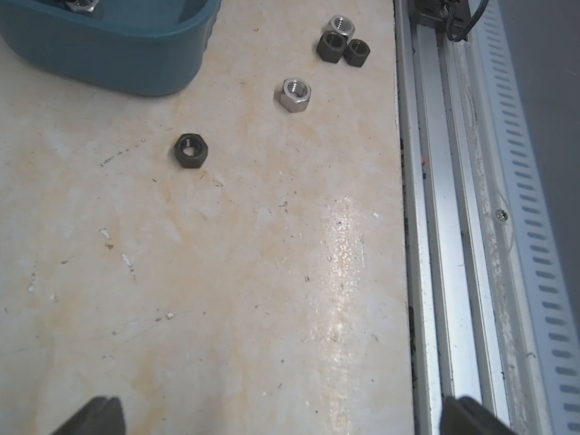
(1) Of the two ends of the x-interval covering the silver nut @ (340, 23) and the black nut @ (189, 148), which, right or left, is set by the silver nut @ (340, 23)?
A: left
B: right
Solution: B
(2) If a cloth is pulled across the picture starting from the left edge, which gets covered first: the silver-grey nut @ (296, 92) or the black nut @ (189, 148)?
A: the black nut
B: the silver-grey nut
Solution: A
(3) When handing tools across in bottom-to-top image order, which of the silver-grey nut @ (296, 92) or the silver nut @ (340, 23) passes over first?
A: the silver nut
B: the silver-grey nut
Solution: B
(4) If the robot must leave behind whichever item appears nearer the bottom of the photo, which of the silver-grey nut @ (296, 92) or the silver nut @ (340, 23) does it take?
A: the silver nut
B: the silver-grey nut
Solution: A
